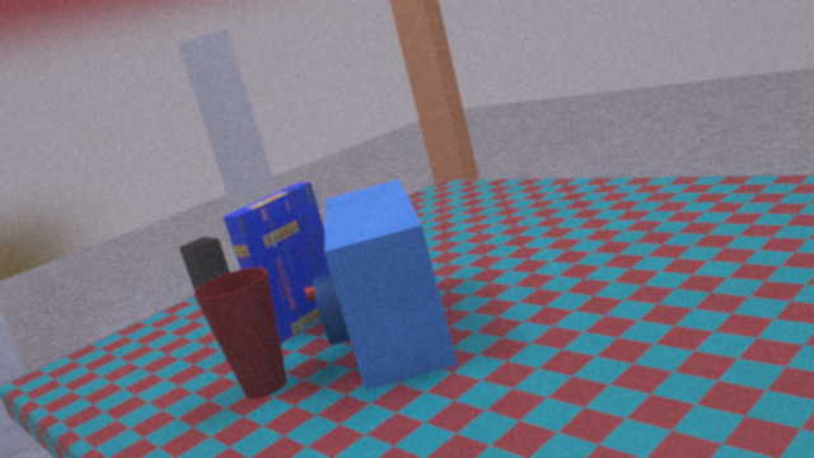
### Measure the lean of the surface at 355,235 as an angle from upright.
89 deg

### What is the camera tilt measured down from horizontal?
15 deg

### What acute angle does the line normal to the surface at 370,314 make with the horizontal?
0 deg

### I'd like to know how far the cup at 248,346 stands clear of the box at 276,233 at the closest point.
4.2 cm

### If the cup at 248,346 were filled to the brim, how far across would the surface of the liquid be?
4.6 cm

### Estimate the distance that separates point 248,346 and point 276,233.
11.6 cm

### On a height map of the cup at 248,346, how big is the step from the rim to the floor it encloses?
7.4 cm

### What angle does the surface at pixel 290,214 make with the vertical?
0 deg

